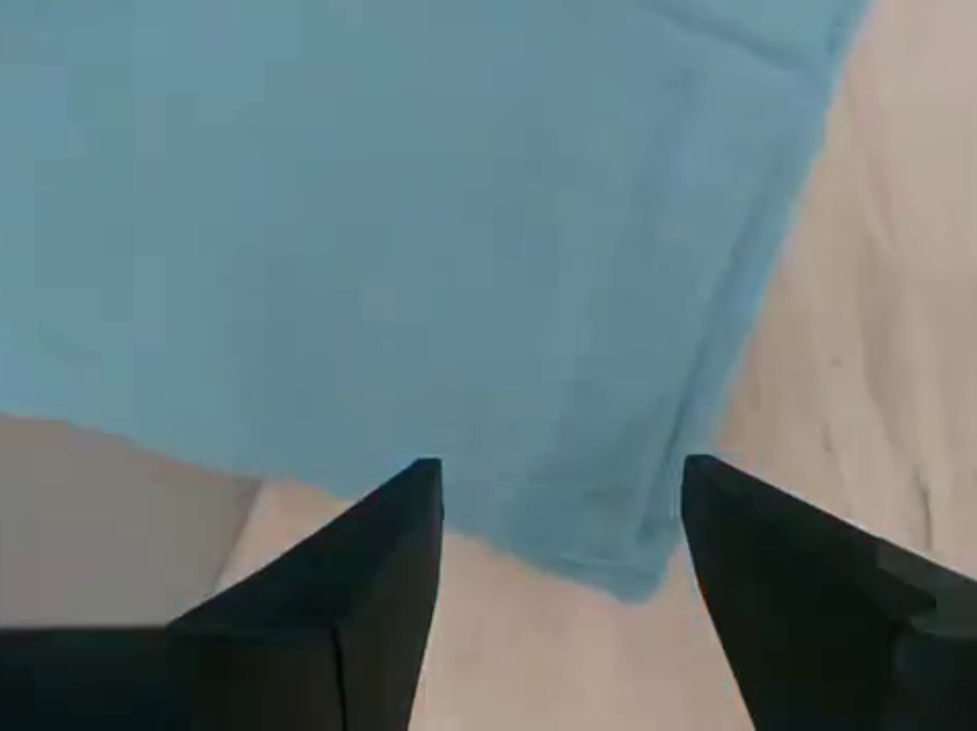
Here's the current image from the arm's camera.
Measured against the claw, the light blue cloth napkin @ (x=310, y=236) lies left.
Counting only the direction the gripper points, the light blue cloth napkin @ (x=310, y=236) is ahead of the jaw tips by four centimetres.
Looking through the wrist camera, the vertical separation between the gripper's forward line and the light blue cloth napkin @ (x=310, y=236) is three centimetres up.
